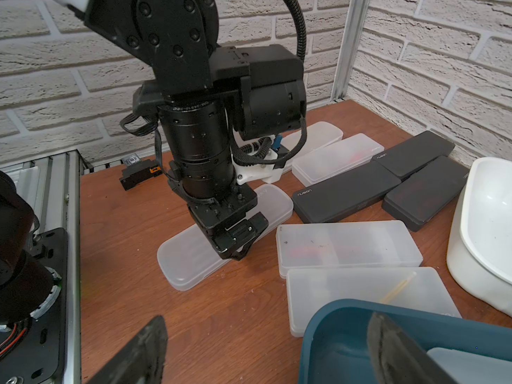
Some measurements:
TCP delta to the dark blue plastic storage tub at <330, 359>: Right by 0.064 meters, down by 0.173 meters, forward by 0.090 meters
